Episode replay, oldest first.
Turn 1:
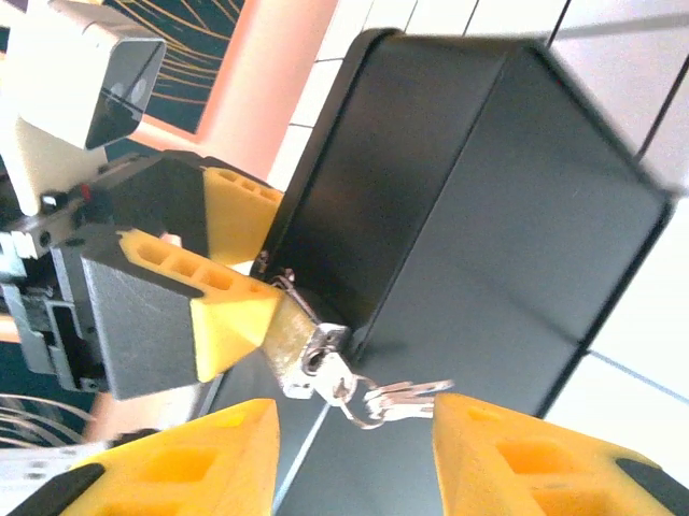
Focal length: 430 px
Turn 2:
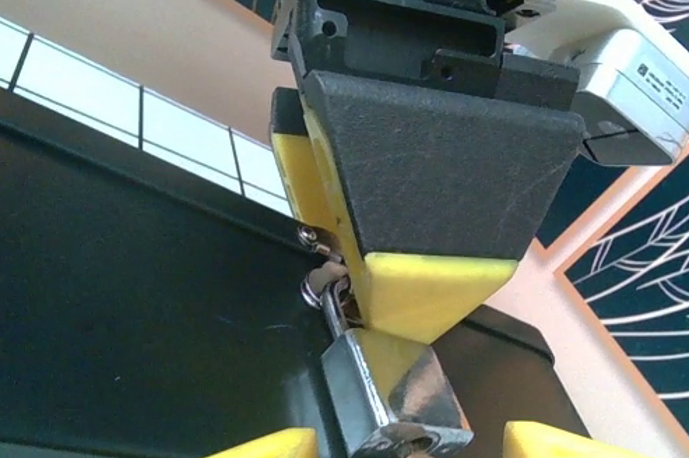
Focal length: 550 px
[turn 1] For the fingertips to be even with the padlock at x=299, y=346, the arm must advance two inches.
